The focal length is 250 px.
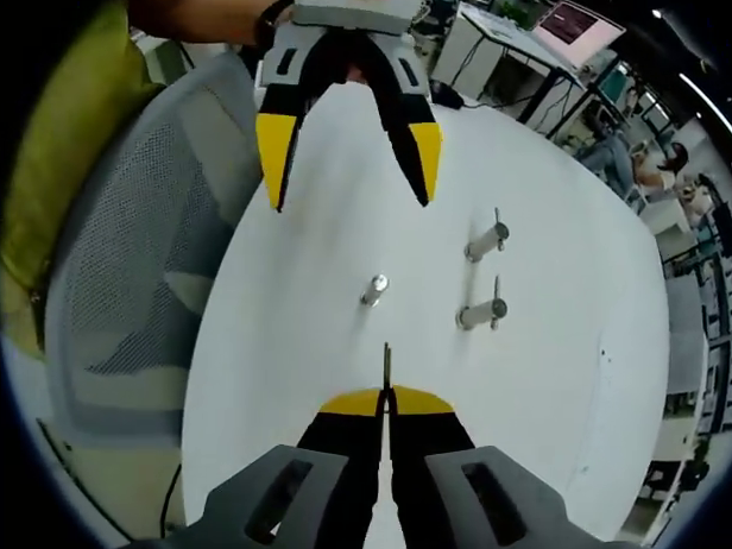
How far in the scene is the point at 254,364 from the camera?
0.719 ft

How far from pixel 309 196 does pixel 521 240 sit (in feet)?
0.955

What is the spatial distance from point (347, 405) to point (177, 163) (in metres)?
0.272

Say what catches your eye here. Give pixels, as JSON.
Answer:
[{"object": "bare metal pin", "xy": [372, 289]}, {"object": "thin cotter pin", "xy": [386, 364]}]

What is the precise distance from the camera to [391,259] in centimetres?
27.2

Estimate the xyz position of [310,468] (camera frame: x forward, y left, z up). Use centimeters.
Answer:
(5.0, 1.5, -5.1)

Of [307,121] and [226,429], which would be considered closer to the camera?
[226,429]

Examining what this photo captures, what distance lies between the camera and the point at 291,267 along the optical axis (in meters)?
0.254

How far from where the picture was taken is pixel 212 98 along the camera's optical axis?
188mm

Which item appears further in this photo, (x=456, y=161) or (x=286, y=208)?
(x=456, y=161)

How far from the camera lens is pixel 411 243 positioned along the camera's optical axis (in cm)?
28.1

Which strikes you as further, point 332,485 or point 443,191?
point 443,191

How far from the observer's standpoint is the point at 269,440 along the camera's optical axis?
0.196 meters

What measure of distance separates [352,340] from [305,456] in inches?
7.40

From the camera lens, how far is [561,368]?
255mm

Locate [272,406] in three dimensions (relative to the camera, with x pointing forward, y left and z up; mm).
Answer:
(208, 92, -128)

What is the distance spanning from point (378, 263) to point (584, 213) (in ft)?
1.510

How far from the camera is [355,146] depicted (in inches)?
12.55
